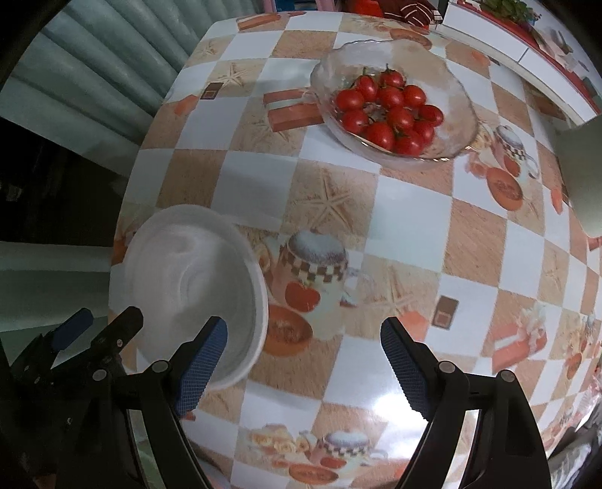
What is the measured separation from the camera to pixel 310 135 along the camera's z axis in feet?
0.541

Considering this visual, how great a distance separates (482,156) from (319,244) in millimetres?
167

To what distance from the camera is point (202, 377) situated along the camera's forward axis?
0.079m

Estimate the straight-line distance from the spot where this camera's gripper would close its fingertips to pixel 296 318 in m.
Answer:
0.029

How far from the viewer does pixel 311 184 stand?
162 millimetres

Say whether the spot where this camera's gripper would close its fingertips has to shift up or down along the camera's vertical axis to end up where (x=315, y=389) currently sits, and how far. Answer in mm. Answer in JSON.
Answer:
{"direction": "down", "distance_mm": 63}

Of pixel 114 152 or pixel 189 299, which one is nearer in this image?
pixel 189 299

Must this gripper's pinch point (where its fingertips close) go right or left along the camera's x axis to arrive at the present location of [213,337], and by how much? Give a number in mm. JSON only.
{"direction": "left", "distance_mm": 39}

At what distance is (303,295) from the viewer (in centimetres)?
15.7

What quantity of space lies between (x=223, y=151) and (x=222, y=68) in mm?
120

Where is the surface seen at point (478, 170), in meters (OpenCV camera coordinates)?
(0.149, -0.071, 0.145)

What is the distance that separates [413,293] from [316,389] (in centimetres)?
9.8

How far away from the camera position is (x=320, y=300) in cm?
15.5

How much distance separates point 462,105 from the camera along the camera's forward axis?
0.118 m

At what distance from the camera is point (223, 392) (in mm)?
159

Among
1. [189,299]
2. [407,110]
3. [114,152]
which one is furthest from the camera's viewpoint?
[114,152]

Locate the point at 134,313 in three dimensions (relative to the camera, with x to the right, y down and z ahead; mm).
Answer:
(-96, 34, 106)

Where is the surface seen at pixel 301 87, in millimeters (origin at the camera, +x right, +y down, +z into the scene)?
(0, -148, 169)

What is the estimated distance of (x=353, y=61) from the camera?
133 mm

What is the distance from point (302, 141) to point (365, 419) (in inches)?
8.77

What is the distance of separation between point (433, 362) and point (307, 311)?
0.317ft

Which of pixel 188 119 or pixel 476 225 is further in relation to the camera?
pixel 188 119

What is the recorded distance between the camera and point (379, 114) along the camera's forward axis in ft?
0.495

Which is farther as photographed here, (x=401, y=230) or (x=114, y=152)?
(x=114, y=152)

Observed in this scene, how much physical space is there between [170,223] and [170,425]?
12.8 cm

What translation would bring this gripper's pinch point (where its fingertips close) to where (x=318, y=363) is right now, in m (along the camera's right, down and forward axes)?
(0.011, 0.041, 0.023)

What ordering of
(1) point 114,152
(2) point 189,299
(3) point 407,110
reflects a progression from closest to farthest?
(3) point 407,110
(2) point 189,299
(1) point 114,152
